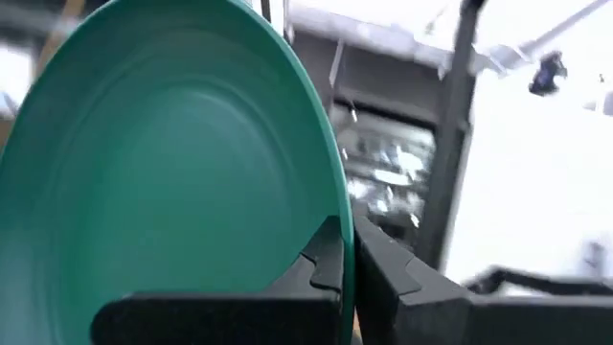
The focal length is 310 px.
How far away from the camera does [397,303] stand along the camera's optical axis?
2.23 inches

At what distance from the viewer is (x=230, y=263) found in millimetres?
144

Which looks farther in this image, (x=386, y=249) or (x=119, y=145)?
(x=119, y=145)

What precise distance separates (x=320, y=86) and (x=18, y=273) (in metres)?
3.498

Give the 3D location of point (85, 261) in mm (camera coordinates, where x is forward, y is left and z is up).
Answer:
(168, 122, -47)

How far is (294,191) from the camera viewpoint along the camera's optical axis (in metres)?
0.133

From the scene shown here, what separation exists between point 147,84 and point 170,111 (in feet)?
0.069

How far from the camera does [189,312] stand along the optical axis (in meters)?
0.035

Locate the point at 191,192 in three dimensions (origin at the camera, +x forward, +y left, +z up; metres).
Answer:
(0.154, 0.059, -0.008)

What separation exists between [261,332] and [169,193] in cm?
14.0

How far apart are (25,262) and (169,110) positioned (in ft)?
0.368

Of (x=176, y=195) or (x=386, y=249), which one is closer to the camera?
(x=386, y=249)

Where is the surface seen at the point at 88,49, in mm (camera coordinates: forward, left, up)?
(158, 114, 65)

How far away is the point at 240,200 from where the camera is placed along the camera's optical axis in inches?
5.71

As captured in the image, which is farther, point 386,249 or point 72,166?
point 72,166

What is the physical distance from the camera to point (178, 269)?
152 millimetres

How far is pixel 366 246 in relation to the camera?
0.259ft

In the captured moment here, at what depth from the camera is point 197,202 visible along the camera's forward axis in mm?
152

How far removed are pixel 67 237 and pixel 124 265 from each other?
0.043 m

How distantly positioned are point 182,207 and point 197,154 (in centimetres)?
2.7

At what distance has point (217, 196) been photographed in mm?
149
